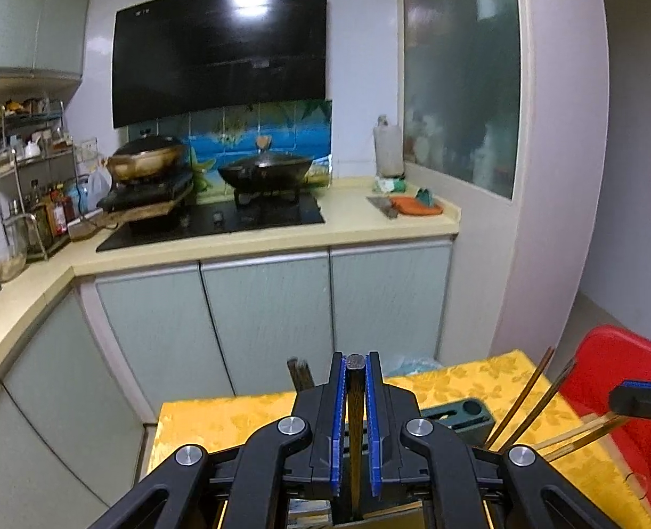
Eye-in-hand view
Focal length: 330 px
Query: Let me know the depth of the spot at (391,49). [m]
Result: The estimated depth of the spot at (391,49) from the camera is 1.173 m.
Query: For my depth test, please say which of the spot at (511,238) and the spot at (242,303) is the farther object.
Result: Measured from the camera, the farther of the spot at (511,238) and the spot at (242,303) is the spot at (242,303).
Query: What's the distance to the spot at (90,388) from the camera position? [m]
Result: The spot at (90,388) is at a depth of 0.786 m.
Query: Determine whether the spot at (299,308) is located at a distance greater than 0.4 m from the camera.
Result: yes
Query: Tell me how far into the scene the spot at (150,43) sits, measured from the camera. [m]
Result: The picture puts the spot at (150,43) at a depth of 0.896 m.
